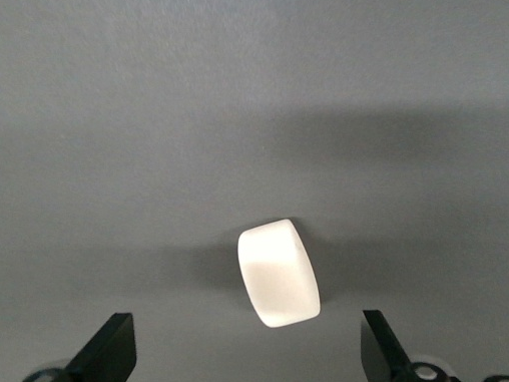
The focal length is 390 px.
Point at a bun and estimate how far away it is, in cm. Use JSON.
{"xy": [280, 274], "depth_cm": 22.1}
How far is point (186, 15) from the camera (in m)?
0.206
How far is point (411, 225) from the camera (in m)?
0.234
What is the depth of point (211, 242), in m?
0.244
